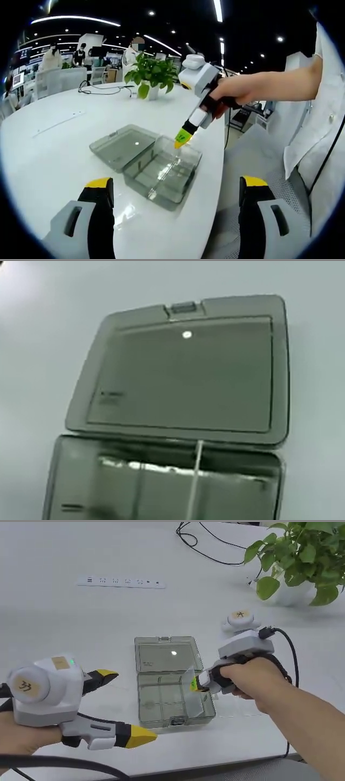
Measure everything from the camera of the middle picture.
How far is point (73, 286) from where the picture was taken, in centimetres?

About 35.9 cm

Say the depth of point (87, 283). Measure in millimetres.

About 345 mm

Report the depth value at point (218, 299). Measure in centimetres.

About 19.7 cm

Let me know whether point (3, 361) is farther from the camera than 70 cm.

No

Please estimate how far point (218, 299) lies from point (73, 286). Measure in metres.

About 0.260 m

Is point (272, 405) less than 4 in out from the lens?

No

